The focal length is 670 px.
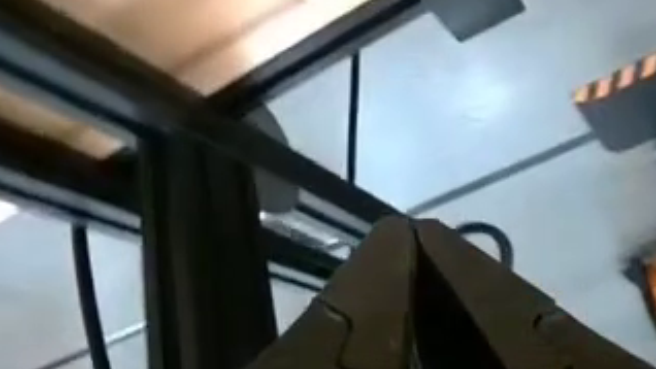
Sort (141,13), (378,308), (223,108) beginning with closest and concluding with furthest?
1. (378,308)
2. (141,13)
3. (223,108)

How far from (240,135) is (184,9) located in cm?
4.9

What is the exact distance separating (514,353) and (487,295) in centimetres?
1.2

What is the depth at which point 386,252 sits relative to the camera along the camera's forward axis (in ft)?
0.289

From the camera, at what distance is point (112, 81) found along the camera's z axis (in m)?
0.185

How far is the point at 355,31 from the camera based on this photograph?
0.706 feet

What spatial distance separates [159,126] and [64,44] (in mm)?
37

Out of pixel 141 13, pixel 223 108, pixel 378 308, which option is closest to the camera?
pixel 378 308

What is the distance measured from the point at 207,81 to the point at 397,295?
15.9cm

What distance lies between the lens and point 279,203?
0.239 metres

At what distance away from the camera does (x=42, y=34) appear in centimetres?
16.9

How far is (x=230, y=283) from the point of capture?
0.618 feet

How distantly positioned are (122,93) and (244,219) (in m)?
0.051

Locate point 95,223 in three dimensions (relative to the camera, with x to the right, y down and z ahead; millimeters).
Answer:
(-80, 13, 231)

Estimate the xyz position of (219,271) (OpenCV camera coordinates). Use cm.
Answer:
(-3.0, 2.4, 18.8)

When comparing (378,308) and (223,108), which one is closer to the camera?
(378,308)

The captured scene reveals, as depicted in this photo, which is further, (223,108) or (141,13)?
(223,108)

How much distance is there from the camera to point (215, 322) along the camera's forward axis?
0.587 feet

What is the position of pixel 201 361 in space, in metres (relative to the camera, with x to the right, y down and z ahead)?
(-0.032, 0.044, 0.173)

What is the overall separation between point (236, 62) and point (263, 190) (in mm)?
45

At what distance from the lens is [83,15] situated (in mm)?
182

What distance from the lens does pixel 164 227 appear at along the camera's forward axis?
7.49 inches
